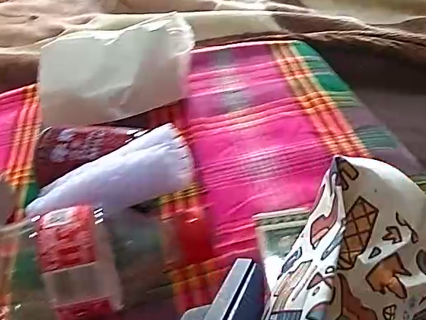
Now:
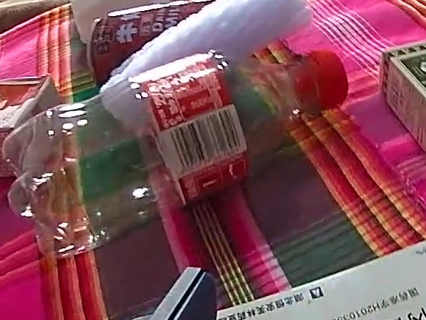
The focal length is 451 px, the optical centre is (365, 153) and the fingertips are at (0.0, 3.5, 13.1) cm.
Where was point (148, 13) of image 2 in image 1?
[79, 137]
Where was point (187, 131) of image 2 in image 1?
[63, 275]
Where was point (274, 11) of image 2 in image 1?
[154, 177]
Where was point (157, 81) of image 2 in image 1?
[48, 229]
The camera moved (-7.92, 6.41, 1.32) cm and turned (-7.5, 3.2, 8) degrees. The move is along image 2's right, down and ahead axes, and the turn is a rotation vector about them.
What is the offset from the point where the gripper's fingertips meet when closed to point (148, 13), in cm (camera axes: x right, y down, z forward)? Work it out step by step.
In image 1: (79, 137)
Lens distortion: too large to triangulate
Depth: about 22.4 cm
Right of the camera: about -12.2 cm
Down from the camera: about -7.9 cm
From the fingertips = (right, down, depth) - fingertips = (-12.2, -7.9, 22.4) - (0.0, 3.5, 13.1) = (-12.2, -11.4, 9.3) cm
Between the fingers? no
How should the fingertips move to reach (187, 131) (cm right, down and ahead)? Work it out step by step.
In image 1: (63, 275)
Lens distortion: too large to triangulate
Depth: about 15.8 cm
Right of the camera: about -6.6 cm
Down from the camera: about -0.8 cm
From the fingertips = (right, down, depth) - fingertips = (-6.6, -0.8, 15.8) - (0.0, 3.5, 13.1) = (-6.6, -4.3, 2.7) cm
Between the fingers? no
